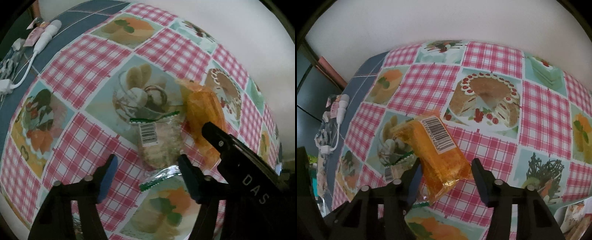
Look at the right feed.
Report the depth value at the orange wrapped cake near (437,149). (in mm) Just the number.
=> 112
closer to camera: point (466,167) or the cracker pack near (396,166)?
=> point (466,167)
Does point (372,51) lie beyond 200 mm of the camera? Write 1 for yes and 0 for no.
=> 1
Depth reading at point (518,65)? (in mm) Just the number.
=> 163
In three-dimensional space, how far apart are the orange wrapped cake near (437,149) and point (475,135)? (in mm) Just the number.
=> 63
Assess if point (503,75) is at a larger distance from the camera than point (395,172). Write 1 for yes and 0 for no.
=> 1
